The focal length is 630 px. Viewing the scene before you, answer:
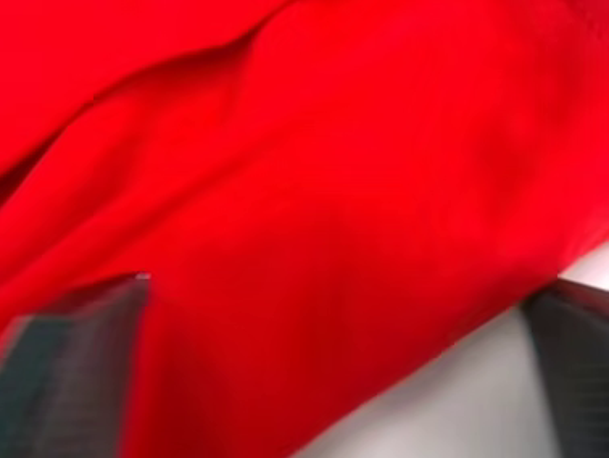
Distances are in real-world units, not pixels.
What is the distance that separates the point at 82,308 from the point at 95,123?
0.203 ft

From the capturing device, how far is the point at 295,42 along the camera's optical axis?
11.8 cm

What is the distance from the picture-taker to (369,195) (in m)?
0.102

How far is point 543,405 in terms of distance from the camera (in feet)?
0.293

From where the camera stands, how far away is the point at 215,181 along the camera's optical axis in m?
0.117

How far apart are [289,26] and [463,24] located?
3.4 cm

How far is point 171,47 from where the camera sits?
5.03 inches

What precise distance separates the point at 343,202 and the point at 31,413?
5.7 centimetres

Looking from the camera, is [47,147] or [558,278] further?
[47,147]

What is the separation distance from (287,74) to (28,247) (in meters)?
0.066

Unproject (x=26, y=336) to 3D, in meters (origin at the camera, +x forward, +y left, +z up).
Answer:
(0.072, 0.032, -0.012)

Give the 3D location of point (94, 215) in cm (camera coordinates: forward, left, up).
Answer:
(12.6, 4.2, 0.3)

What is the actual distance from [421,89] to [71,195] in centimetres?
7.4

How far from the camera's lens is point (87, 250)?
12.4cm

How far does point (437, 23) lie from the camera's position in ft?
0.344

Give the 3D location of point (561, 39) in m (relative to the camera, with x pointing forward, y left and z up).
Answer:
(0.096, -0.040, 0.029)

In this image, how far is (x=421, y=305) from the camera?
95 millimetres

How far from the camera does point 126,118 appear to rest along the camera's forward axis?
132mm
